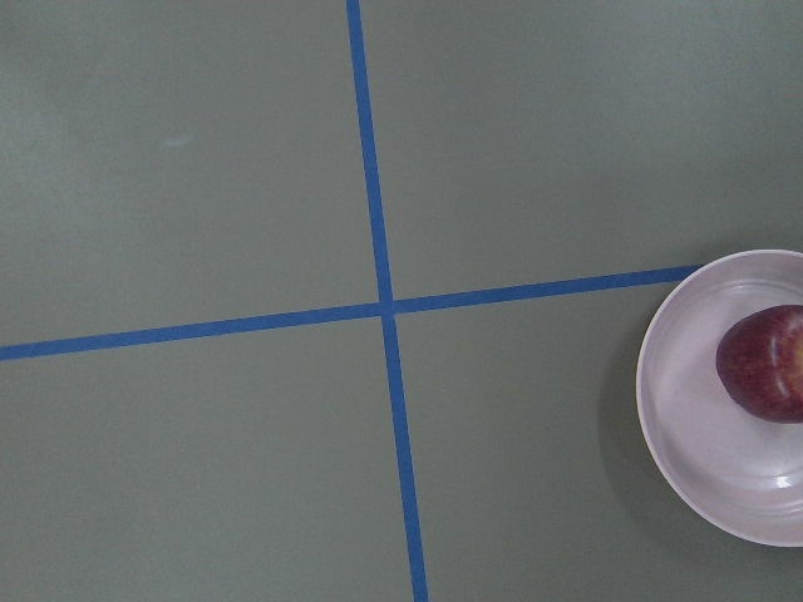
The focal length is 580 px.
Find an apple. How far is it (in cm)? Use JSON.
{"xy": [759, 354], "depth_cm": 36.3}
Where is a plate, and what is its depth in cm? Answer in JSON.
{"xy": [732, 463], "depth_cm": 40.9}
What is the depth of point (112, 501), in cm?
41.0
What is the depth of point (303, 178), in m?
0.435
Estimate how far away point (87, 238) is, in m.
0.429
